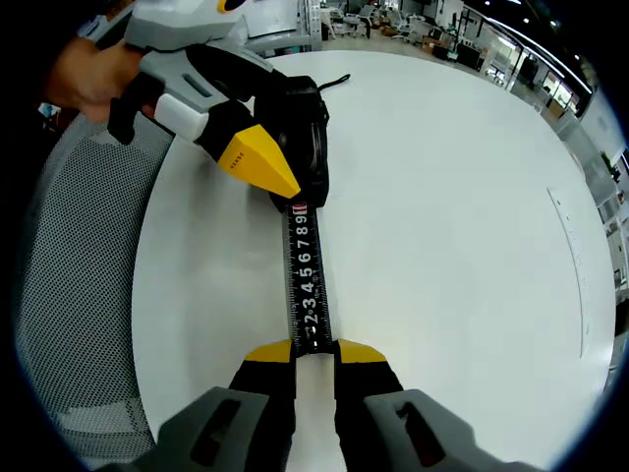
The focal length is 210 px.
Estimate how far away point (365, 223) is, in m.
0.157
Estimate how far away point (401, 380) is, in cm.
11.3
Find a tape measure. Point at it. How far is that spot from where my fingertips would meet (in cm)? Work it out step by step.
Where the fingertips would meet: pixel (323, 338), depth ≈ 12.5 cm
Tape measure: pixel (311, 331), depth ≈ 11.6 cm
Forward = object depth - fingertip depth = 11.6 - 12.5 = -0.9 cm
Right of the fingertips ≈ -0.8 cm
Down from the fingertips ≈ -0.9 cm
Straight-line distance = √(forward² + right² + down²) = √((-0.9)² + (-0.8)² + (-0.9)²) = 1.5 cm
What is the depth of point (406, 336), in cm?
12.4
